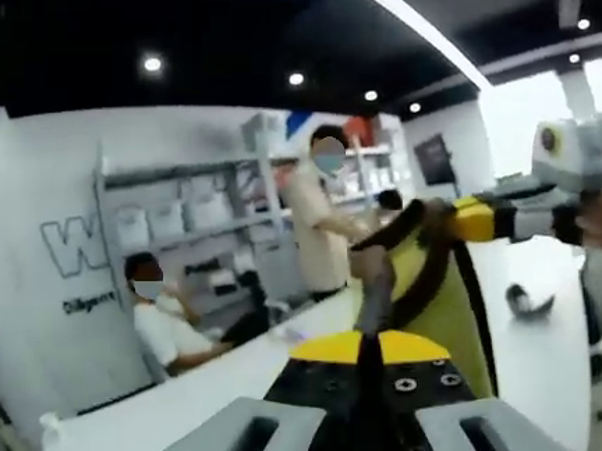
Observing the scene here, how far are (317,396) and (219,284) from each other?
2674 mm

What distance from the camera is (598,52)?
2.30 metres

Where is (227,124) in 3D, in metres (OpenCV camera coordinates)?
(-0.884, -1.131, 3.229)

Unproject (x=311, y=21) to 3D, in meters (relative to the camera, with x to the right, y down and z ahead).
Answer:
(0.005, -2.079, 2.536)

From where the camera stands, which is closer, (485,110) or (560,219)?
(560,219)

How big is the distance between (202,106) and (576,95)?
5.67 m

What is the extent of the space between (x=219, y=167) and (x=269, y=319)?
5.244 ft

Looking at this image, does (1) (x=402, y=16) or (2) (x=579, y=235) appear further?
(1) (x=402, y=16)

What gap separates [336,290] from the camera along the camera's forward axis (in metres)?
1.64

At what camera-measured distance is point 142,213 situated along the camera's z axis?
6.602 feet

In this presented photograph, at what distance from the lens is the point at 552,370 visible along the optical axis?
0.43m

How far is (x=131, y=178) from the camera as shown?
2.25 metres

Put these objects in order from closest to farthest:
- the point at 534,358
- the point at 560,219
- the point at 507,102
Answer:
the point at 560,219 → the point at 534,358 → the point at 507,102

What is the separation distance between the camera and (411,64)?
381.9 cm

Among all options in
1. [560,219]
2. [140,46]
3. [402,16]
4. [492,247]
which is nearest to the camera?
[560,219]

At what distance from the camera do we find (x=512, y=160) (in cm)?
392.2

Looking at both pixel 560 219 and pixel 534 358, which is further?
pixel 534 358

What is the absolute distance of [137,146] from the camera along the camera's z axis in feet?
8.22

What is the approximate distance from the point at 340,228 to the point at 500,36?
4104mm

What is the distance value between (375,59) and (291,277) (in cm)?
314.3

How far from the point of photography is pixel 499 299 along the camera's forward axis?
87.4 cm

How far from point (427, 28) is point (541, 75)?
318.3 centimetres

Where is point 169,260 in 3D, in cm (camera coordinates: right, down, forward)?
(-127.8, 35.4, 264.2)
